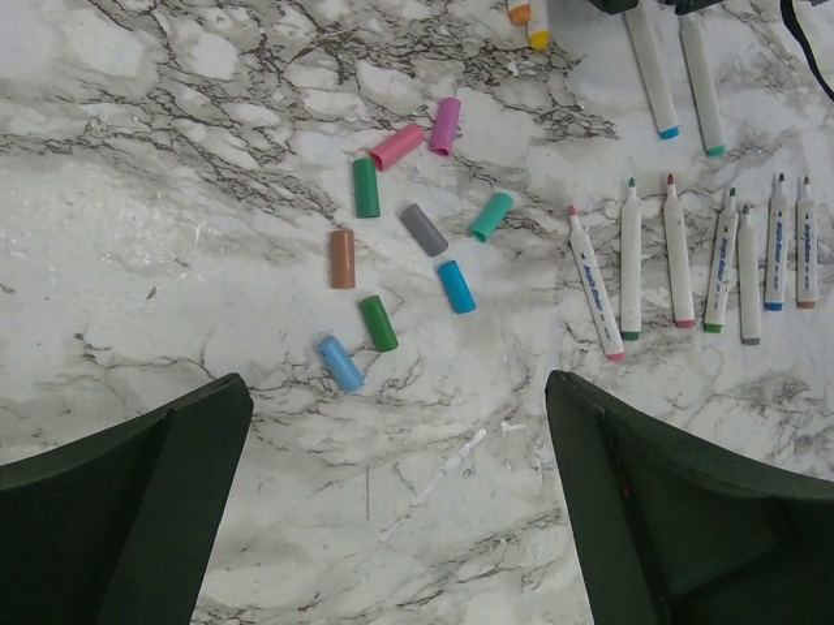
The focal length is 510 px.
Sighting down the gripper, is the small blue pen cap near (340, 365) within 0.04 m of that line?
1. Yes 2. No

2.

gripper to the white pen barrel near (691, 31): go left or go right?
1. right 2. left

1.

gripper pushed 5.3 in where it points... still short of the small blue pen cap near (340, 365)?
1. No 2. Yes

1.

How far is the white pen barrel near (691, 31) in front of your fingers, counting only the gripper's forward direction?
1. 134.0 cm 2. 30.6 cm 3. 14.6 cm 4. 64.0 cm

2.

